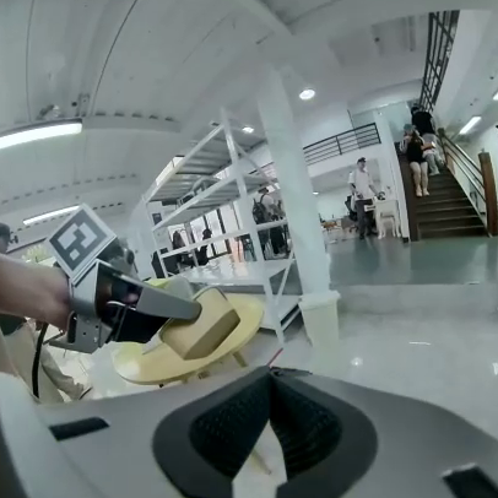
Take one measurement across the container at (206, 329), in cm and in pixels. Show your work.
Real size ≈ 9.5 cm
Edge pixels: (175, 353), (227, 300)
Size in the image = √((227 - 175)² + (353 - 300)²) = 74 px
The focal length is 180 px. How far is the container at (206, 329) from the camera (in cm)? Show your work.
Distance from the camera = focal length · real size / size in the image = 180 · 9.5 / 74 = 23.1 cm
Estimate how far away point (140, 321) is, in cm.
20.2
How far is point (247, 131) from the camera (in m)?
1.375
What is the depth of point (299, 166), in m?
1.497
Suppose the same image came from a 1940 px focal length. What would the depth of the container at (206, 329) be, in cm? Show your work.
Distance from the camera = focal length · real size / size in the image = 1940 · 9.5 / 74 = 249.1 cm
